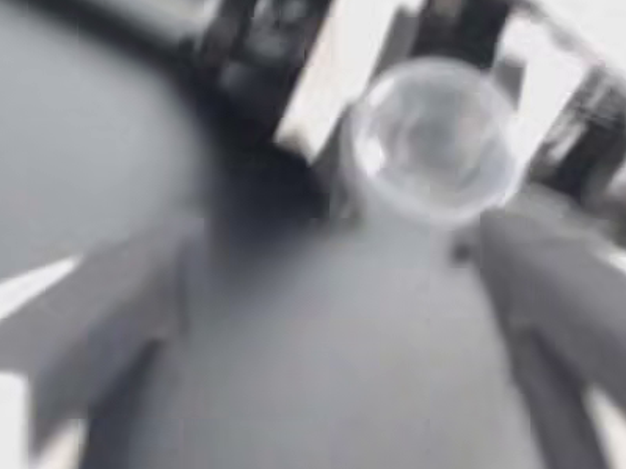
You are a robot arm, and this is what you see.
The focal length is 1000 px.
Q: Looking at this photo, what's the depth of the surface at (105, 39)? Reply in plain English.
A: It's about 63.3 centimetres away.
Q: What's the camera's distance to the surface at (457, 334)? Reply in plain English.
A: Roughly 55.4 centimetres.
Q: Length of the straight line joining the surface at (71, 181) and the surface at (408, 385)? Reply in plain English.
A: Close to 19.6 centimetres.
